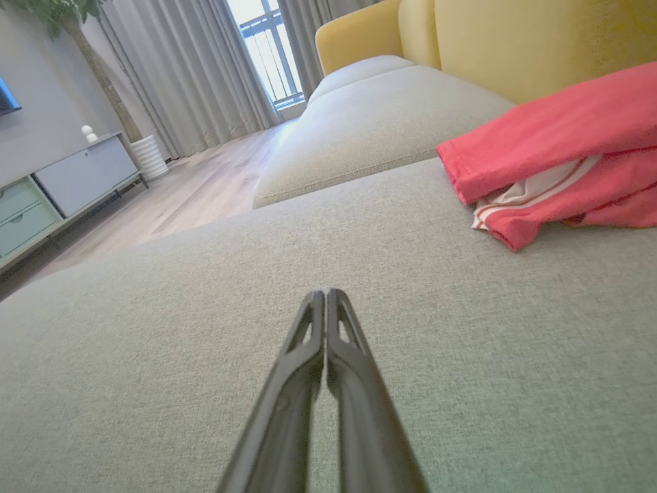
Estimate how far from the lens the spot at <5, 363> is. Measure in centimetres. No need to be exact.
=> Depth: 31 centimetres.
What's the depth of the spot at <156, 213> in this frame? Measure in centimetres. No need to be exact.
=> I'd estimate 216 centimetres.
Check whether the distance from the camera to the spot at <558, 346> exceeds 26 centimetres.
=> No
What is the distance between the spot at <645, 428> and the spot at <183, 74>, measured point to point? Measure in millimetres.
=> Close to 4218 millimetres.
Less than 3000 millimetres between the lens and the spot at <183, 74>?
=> No
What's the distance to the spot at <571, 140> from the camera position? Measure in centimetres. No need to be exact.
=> Somewhere near 23 centimetres.
